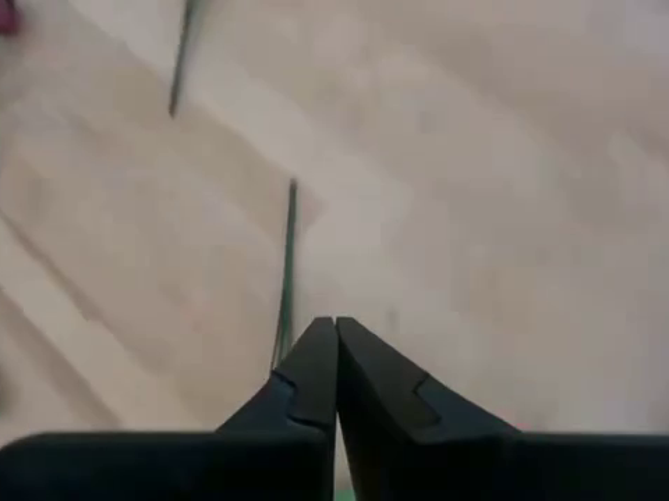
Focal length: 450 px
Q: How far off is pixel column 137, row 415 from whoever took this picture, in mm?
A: 339
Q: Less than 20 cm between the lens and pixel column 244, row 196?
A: no
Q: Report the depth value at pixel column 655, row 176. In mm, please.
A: 349
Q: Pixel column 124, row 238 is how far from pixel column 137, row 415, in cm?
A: 14.6
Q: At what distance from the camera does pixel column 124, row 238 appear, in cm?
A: 37.1
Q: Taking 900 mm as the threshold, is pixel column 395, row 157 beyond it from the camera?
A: no
